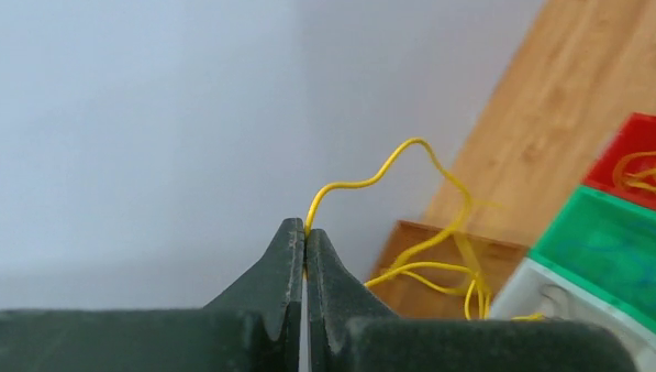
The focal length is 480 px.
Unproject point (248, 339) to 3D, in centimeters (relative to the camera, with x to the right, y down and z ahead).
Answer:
(-0.6, 1.2, 3.8)

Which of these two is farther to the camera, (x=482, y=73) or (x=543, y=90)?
(x=482, y=73)

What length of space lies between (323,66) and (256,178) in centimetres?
21.0

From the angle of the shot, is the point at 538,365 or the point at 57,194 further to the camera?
the point at 57,194

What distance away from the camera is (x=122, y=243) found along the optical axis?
65.7cm

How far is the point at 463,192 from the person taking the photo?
2.874 feet

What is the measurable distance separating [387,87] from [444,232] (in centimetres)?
27.1

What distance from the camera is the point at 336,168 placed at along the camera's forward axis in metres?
0.81

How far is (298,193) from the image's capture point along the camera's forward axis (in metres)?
0.79

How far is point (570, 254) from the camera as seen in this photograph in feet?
2.23

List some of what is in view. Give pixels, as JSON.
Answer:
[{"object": "yellow cable", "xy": [410, 141]}]

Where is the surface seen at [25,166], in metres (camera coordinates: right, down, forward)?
(-0.381, -0.024, 0.577)

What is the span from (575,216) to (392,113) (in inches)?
13.38

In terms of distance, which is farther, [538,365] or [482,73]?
[482,73]

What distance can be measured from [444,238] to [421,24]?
1.240 ft

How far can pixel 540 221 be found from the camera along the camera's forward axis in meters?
0.75

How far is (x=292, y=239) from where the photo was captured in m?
0.13

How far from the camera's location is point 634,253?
0.63 meters
